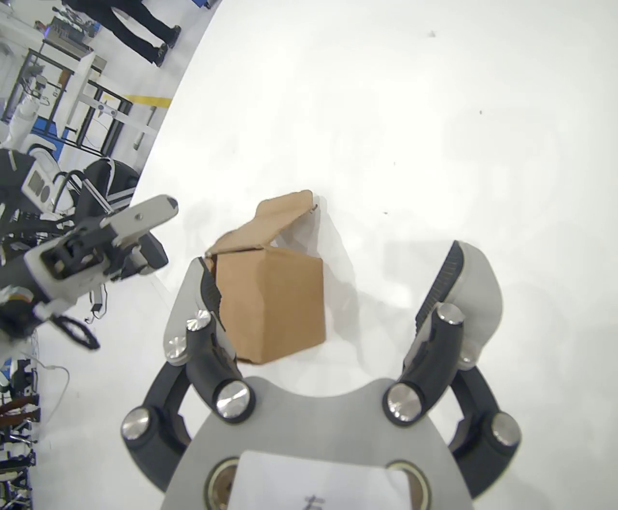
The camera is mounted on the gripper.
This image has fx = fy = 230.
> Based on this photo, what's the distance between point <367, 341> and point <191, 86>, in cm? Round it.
approximately 57 cm
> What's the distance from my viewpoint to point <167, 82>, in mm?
approximately 2421 mm
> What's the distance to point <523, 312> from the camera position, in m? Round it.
approximately 0.15 m
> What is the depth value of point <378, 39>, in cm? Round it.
approximately 26 cm
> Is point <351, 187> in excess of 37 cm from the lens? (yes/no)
no
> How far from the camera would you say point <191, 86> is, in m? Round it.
approximately 0.46 m
